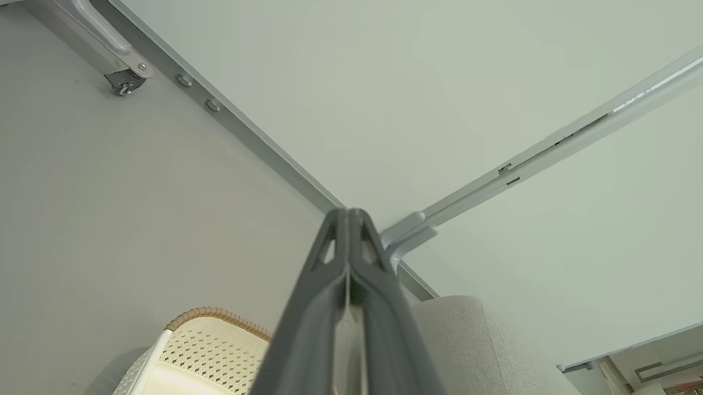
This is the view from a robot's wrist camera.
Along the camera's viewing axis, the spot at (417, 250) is 1.075 m out.
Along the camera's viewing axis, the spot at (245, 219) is 0.767 m out.
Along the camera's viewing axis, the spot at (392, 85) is 0.778 m out.
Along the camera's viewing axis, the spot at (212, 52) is 0.746 m out.
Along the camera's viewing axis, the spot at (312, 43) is 0.729 m out.
